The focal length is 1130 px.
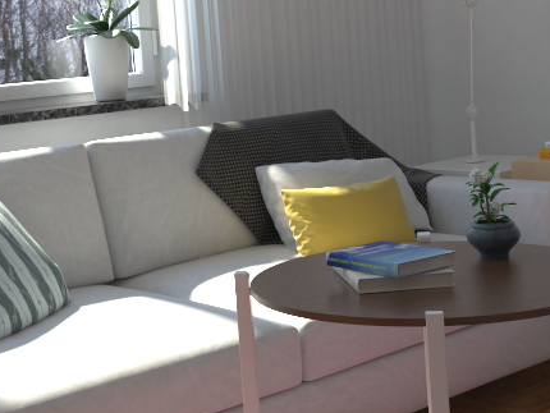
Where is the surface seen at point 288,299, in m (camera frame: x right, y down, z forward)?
(0.02, 0.15, 1.88)

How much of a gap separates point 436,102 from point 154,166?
1.74m

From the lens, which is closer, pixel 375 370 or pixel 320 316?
pixel 320 316

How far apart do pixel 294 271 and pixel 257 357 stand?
567 mm

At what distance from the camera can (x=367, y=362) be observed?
2904 millimetres

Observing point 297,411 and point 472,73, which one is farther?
point 472,73

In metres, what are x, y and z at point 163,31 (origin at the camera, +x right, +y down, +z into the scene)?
(-0.37, -0.58, 3.72)

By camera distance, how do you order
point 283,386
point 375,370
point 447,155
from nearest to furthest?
point 283,386 → point 375,370 → point 447,155

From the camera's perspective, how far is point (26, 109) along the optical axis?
142 inches

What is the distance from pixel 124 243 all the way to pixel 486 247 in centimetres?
143

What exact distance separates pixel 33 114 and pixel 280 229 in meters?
0.84

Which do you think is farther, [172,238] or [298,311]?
[172,238]

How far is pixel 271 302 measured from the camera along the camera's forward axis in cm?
187

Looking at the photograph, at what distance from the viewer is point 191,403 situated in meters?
2.48

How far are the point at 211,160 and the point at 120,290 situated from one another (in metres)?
0.61

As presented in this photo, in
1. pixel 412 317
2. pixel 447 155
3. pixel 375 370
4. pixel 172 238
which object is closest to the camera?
pixel 412 317

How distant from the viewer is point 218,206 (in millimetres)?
3465

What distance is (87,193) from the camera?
10.5 feet

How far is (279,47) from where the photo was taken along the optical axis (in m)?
4.09

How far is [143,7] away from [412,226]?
1.29m

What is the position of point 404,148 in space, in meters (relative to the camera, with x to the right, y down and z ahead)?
(0.51, -0.23, 4.56)

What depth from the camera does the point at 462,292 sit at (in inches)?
73.3

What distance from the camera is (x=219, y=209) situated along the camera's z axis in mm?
3467
